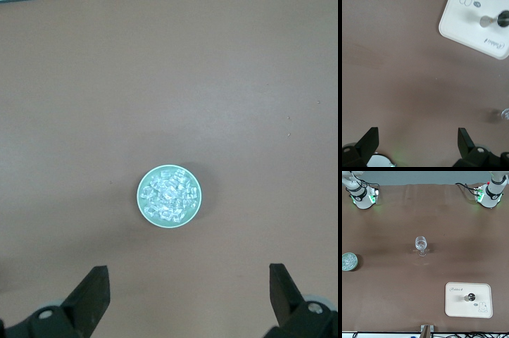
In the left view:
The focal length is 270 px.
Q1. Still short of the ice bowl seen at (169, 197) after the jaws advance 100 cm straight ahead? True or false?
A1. false

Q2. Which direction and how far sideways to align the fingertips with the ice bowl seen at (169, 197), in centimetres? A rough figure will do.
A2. 7 cm to the left

